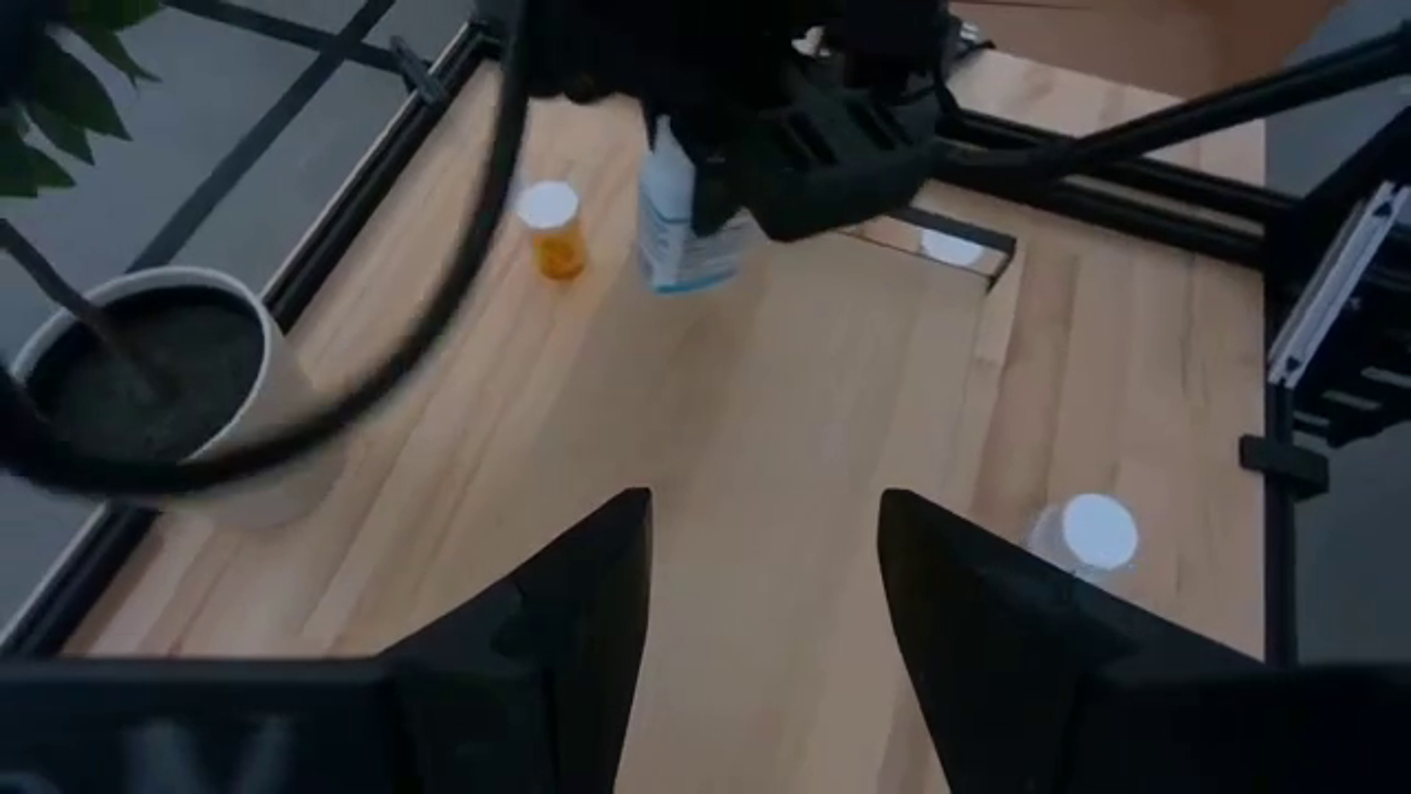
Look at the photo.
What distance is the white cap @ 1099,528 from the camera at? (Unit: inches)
15.8 in

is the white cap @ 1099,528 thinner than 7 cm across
yes

